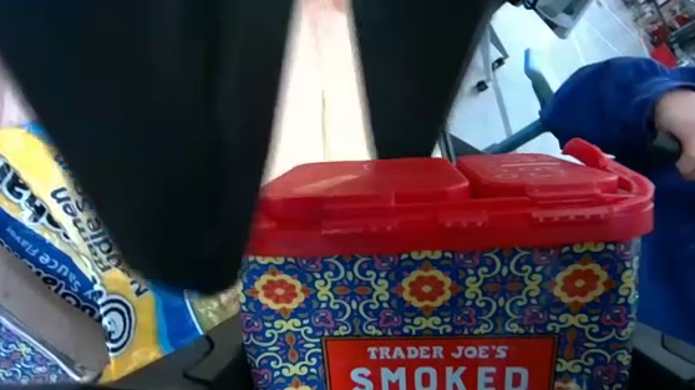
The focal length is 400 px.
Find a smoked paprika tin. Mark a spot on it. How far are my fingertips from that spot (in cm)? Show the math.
Where the fingertips would meet: pixel (422, 299), depth ≈ 11.0 cm
Smoked paprika tin: pixel (440, 274), depth ≈ 5.7 cm
Ahead = object depth - fingertip depth = 5.7 - 11.0 = -5.3 cm
Right of the fingertips ≈ -0.2 cm
Down from the fingertips ≈ -1.2 cm
Distance = √(ahead² + right² + down²) = √((-5.3)² + (-0.2)² + (-1.2)²) = 5.4 cm
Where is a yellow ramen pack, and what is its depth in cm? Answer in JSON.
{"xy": [41, 219], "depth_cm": 16.2}
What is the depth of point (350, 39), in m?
0.385
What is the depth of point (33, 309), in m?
0.176
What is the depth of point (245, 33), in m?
0.030
